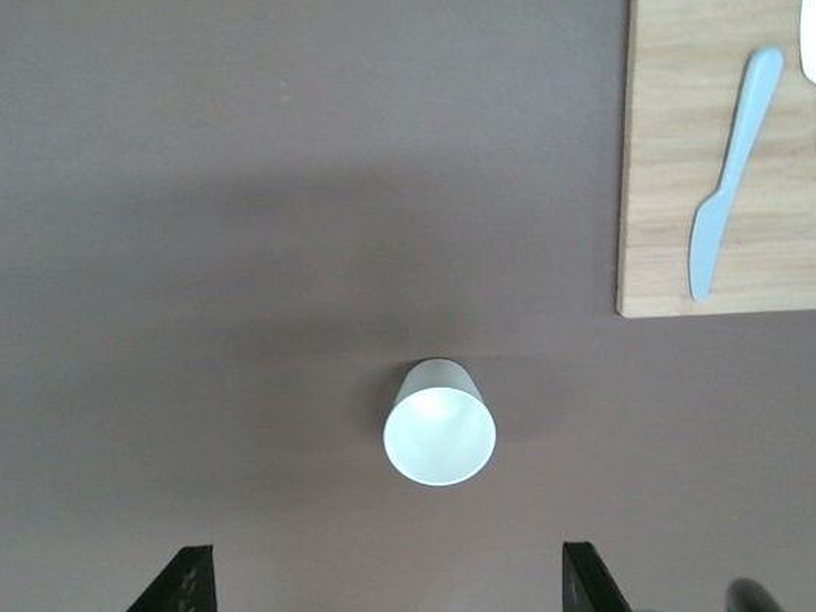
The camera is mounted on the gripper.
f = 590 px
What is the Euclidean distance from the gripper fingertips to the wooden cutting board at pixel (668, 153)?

approx. 36.1 centimetres

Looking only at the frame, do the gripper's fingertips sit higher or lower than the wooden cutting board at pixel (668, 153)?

lower

